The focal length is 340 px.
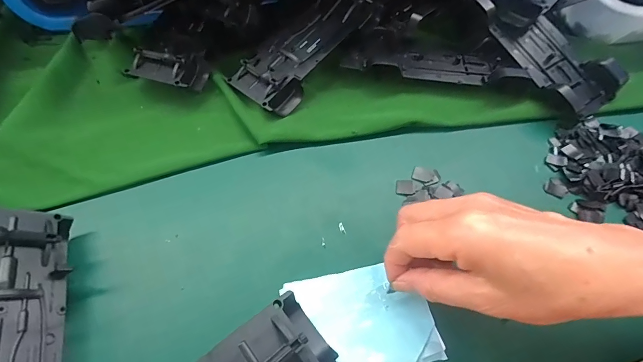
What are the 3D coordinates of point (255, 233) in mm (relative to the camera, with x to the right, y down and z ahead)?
(-55, 43, 278)

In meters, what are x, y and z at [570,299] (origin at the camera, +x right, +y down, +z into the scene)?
(0.121, 0.057, 0.177)

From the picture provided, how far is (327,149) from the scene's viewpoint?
12.68 inches

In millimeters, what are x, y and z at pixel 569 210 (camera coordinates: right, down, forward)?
(213, 25, 310)

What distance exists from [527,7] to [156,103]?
391 mm

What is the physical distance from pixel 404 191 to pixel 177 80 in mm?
233

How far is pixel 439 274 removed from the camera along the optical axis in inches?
8.41

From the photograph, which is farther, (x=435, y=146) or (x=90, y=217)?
(x=435, y=146)

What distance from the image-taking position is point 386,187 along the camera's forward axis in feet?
1.010

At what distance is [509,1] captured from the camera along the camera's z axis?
1.180 ft

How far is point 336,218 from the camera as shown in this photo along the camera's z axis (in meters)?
0.290

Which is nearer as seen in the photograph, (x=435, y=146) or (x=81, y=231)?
(x=81, y=231)

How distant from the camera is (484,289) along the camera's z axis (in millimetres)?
195

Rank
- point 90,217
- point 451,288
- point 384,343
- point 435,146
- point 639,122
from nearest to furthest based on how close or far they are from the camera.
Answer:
point 451,288 → point 384,343 → point 90,217 → point 435,146 → point 639,122

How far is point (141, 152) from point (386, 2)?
302mm

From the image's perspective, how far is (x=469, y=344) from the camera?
0.245 metres

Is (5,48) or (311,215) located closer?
(311,215)

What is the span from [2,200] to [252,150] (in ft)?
0.673

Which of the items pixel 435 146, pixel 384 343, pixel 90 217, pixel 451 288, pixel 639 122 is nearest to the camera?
pixel 451 288

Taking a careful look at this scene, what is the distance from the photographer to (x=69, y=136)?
294 mm

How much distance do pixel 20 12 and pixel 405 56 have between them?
427 mm

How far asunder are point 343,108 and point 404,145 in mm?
71

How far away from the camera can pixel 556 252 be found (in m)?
0.179
